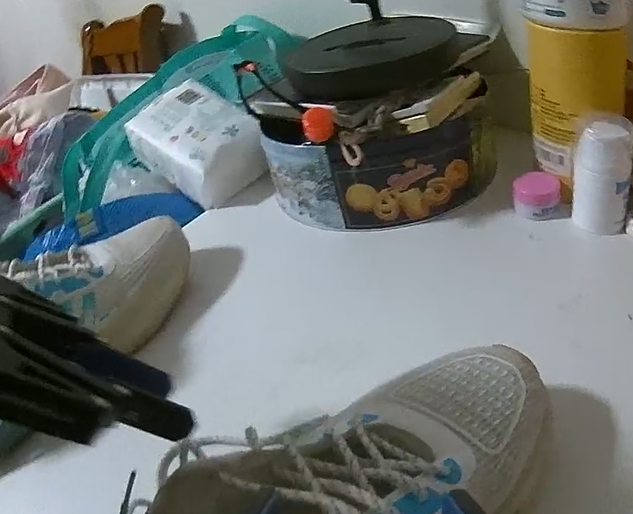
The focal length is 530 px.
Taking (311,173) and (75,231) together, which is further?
(75,231)

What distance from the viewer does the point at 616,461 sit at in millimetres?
248

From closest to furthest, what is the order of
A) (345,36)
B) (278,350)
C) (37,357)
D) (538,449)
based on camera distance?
(37,357) → (538,449) → (278,350) → (345,36)

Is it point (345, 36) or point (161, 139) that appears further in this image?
point (161, 139)

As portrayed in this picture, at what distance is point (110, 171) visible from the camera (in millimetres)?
601

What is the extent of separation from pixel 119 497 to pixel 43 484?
77 millimetres

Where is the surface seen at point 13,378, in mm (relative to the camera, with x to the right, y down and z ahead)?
(-113, 39, 173)

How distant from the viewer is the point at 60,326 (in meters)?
0.248

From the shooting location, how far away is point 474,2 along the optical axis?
52.5 centimetres

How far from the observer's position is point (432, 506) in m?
0.186

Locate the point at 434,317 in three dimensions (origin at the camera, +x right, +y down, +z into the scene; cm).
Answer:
(8.3, 4.2, 37.2)

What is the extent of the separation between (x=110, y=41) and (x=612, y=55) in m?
1.050

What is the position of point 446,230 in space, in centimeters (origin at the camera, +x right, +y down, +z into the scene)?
(11.0, -2.5, 45.2)

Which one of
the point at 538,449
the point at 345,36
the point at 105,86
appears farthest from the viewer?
the point at 105,86

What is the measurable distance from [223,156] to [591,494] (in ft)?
1.526

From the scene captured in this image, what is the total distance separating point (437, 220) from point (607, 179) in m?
0.154

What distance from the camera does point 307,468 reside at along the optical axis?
195 millimetres

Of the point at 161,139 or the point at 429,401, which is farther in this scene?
the point at 161,139

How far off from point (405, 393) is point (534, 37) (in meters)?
0.318

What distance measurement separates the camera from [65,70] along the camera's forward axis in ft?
4.899

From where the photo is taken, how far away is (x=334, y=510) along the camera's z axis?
17.3 centimetres

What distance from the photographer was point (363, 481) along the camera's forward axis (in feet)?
0.632

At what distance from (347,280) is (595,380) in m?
0.207
